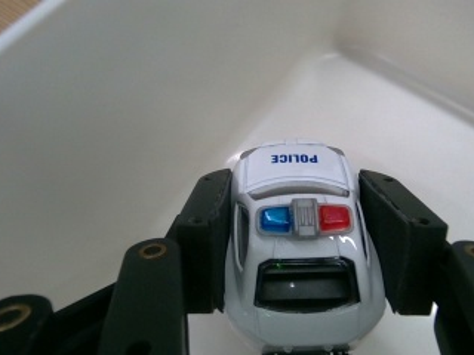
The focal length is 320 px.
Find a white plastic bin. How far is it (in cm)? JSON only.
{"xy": [119, 95], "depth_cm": 9.1}
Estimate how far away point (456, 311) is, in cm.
6.7
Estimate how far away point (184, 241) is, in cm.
7.4
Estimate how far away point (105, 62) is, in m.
0.083
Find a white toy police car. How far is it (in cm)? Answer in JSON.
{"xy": [305, 302], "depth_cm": 7.7}
